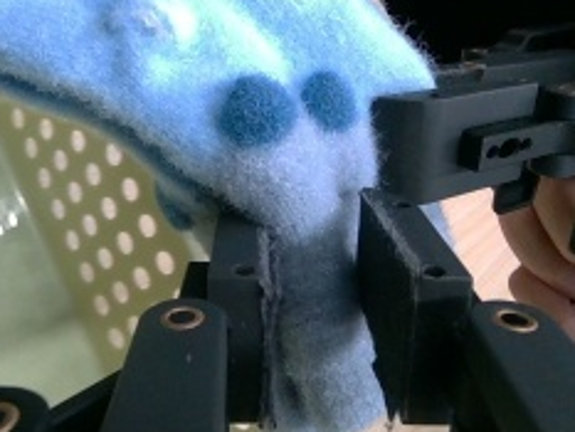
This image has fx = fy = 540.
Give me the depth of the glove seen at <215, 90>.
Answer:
108 millimeters.
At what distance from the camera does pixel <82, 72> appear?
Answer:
101 millimeters.
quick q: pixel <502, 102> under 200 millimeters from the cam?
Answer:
Yes.
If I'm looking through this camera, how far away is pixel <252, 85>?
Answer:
109 millimeters.
